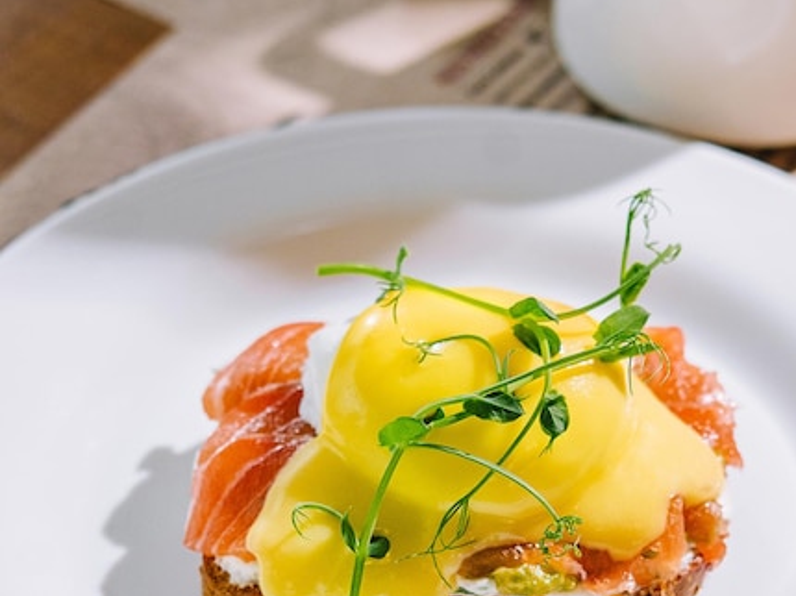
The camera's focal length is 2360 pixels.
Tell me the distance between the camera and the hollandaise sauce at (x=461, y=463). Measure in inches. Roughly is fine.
Relative to the camera, the hollandaise sauce at (x=461, y=463) sits at a depth of 19in.
